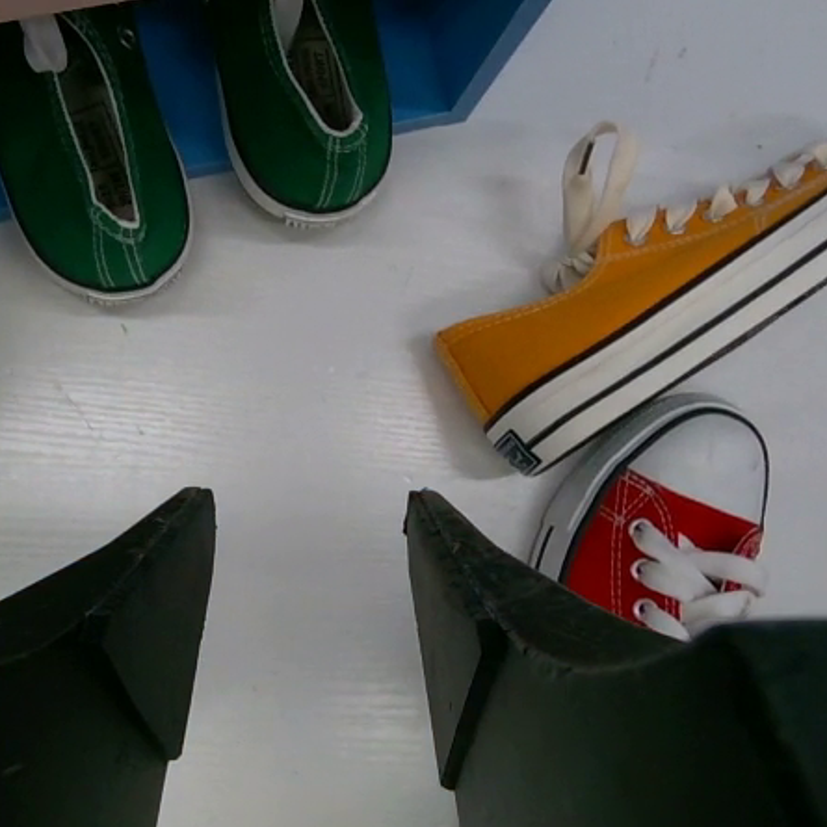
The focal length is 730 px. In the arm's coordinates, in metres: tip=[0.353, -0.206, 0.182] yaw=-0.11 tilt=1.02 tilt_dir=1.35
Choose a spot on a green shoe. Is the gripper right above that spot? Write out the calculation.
Green shoe: pixel (58, 86)
Going straight down, the gripper lands at: (258, 506)
Error right in the image ≈ -0.074 m
Error up in the image ≈ 0.141 m
Image right, in the arm's axes = (cos(yaw), sin(yaw)) = (cos(-0.11), sin(-0.11)) = (0.994, -0.110)
Image up, in the arm's axes = (-sin(yaw), cos(yaw)) = (0.110, 0.994)
Move = error right * image right + error up * image up = -0.074 * (0.994, -0.110) + 0.141 * (0.110, 0.994) = (-0.058, 0.148) m
Target = tip + move = (0.353, -0.206) + (-0.058, 0.148) = (0.295, -0.058) m
Length of the move = sqrt((-0.058)^2 + 0.148^2) = 0.159 m
Lined up (within 0.02 m)? 0.159 >= 0.02, so no
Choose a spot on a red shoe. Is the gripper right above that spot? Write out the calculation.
Red shoe: pixel (653, 528)
Going straight down, the gripper lands at: (258, 506)
Error right in the image ≈ 0.155 m
Error up in the image ≈ -0.010 m
Image right, in the arm's axes = (cos(yaw), sin(yaw)) = (cos(-0.11), sin(-0.11)) = (0.994, -0.110)
Image up, in the arm's axes = (-sin(yaw), cos(yaw)) = (0.110, 0.994)
Move = error right * image right + error up * image up = 0.155 * (0.994, -0.110) + (-0.010) * (0.110, 0.994) = (0.153, -0.027) m
Target = tip + move = (0.353, -0.206) + (0.153, -0.027) = (0.506, -0.233) m
Length of the move = sqrt(0.153^2 + (-0.027)^2) = 0.155 m
Lined up (within 0.02 m)? 0.155 >= 0.02, so no
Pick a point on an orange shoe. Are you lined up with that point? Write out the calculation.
Orange shoe: pixel (660, 290)
Going straight down, the gripper lands at: (258, 506)
Error right in the image ≈ 0.157 m
Error up in the image ≈ 0.085 m
Image right, in the arm's axes = (cos(yaw), sin(yaw)) = (cos(-0.11), sin(-0.11)) = (0.994, -0.110)
Image up, in the arm's axes = (-sin(yaw), cos(yaw)) = (0.110, 0.994)
Move = error right * image right + error up * image up = 0.157 * (0.994, -0.110) + 0.085 * (0.110, 0.994) = (0.165, 0.067) m
Target = tip + move = (0.353, -0.206) + (0.165, 0.067) = (0.518, -0.139) m
Length of the move = sqrt(0.165^2 + 0.067^2) = 0.178 m
Lined up (within 0.02 m)? 0.178 >= 0.02, so no
